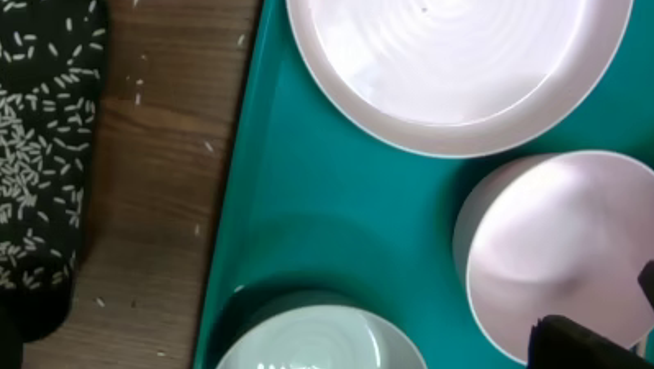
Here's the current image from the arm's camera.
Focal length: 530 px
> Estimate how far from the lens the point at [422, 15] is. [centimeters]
Roughly 29 cm.
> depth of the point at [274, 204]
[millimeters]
Estimated at 304 mm.
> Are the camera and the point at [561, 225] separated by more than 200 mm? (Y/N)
Y
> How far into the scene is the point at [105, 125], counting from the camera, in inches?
Approximately 11 in.
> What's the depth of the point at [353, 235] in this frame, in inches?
It's about 12 in away.
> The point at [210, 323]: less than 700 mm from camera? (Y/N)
Y
